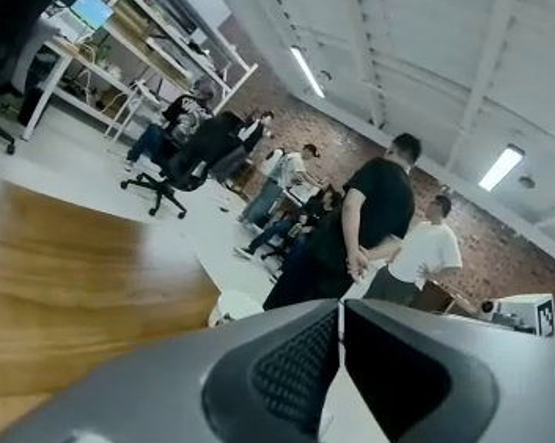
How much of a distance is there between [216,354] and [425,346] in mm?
65

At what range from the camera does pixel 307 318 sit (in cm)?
9.4

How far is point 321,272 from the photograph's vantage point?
128.3 centimetres

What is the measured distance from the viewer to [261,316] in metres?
0.099

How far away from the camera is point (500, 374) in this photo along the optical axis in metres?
0.040

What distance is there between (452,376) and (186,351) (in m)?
0.078

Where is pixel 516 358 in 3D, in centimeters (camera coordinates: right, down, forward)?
(6.3, 4.3, 4.2)

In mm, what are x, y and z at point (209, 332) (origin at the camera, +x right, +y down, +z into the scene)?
(-26, 40, 86)

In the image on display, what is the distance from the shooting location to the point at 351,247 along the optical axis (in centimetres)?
117.5

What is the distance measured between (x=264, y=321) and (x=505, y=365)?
0.083 meters

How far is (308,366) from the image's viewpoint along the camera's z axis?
9.2 centimetres

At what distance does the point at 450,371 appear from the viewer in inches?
1.92

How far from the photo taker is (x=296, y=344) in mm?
84

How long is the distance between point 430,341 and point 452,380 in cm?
1.6

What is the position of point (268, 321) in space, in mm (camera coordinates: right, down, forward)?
(-5, 39, 94)

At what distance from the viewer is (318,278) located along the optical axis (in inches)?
51.02
